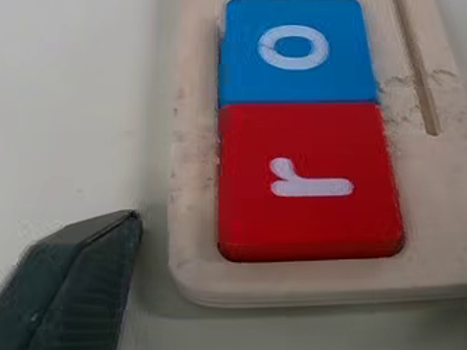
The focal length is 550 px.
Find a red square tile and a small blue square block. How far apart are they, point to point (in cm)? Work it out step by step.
Red square tile: at (305, 187), depth: about 9.5 cm
Small blue square block: at (293, 50), depth: about 11.1 cm
Gap in the image plane: about 2.8 cm
Depth gap = 11.1 - 9.5 = 1.6 cm
Distance = sqrt(gap in the image plane^2 + depth gap^2) = sqrt(2.8^2 + 1.6^2) = 3.2 cm
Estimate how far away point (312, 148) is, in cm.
10.0
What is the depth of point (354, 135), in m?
0.10
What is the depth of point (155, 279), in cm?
10.6
